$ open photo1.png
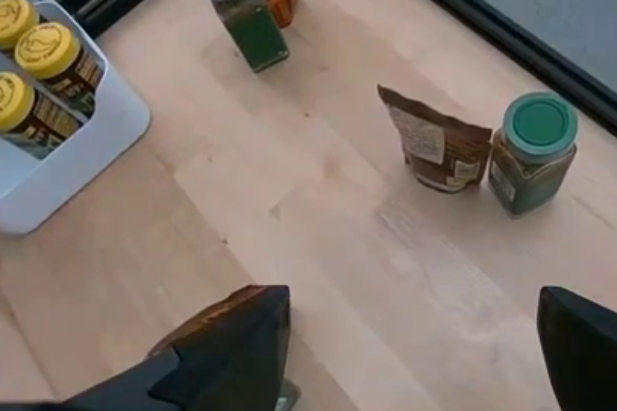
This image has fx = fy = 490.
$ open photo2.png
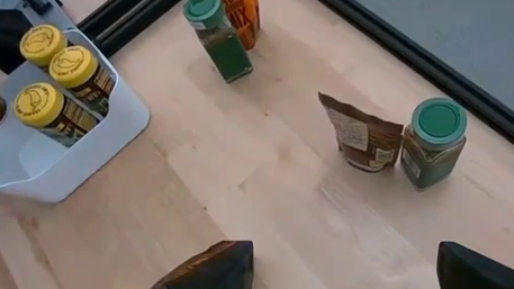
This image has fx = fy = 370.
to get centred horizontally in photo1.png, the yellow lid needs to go right.
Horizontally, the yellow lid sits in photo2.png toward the left.
